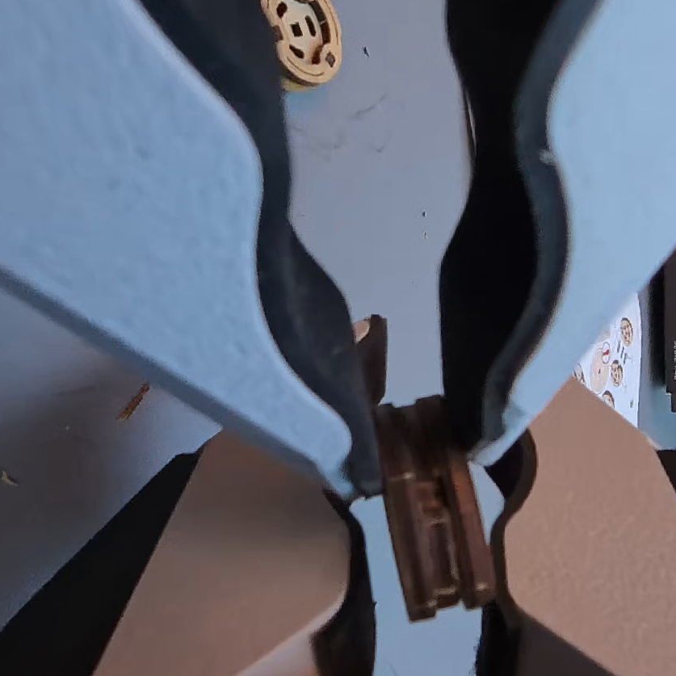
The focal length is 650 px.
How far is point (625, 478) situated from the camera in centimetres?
8.4

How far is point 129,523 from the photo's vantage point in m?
0.09

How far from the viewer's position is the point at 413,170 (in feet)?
0.68

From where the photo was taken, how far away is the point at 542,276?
4.5 centimetres

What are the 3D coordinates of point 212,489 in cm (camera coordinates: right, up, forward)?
(-1.6, -2.1, 9.1)

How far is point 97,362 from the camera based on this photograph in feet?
0.45

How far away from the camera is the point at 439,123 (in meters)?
0.22

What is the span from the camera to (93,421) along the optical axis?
0.14 m

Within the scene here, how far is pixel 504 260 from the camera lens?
0.05 meters

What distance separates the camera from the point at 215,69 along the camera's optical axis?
0.107ft
